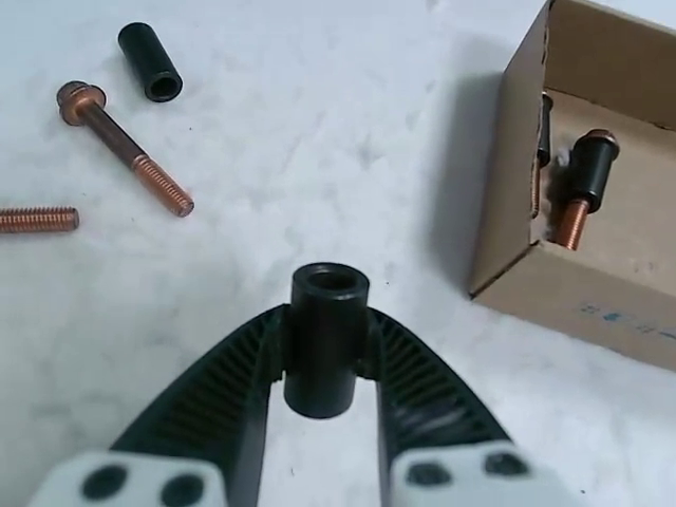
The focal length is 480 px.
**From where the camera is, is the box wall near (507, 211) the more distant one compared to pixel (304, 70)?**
no

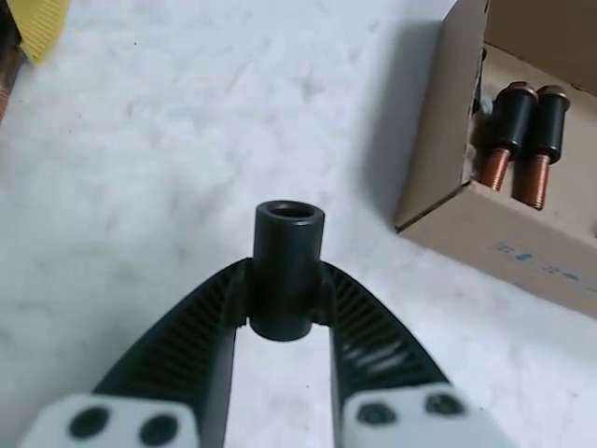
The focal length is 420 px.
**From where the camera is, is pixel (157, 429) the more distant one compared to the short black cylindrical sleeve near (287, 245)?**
no

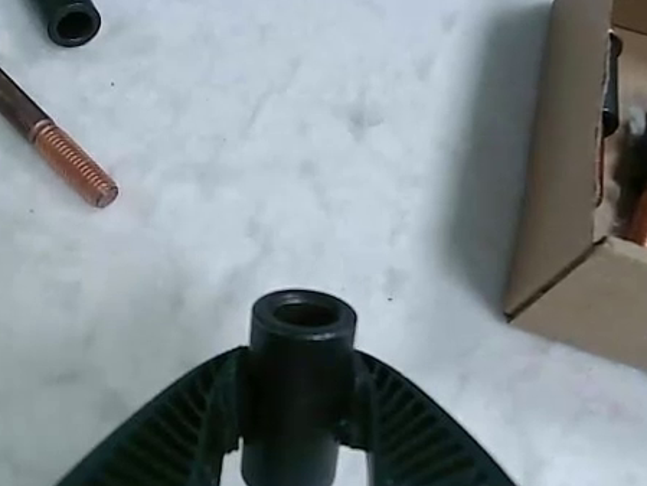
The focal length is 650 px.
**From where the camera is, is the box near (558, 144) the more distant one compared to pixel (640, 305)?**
yes

